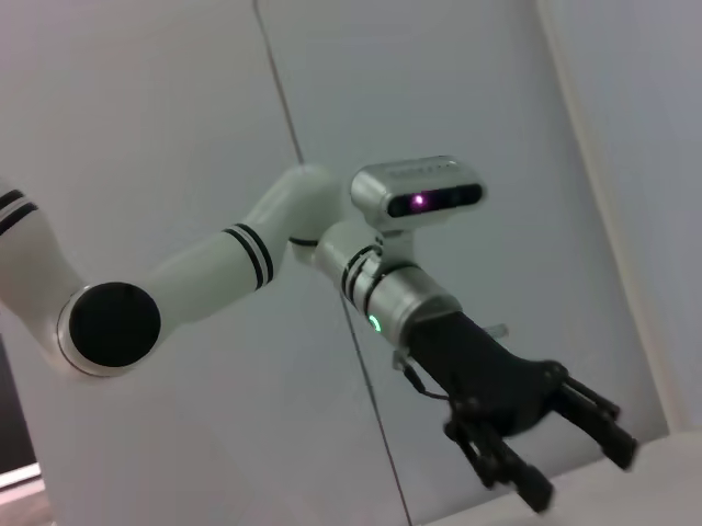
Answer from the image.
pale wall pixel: (494, 88)
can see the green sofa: no
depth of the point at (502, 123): 89 cm
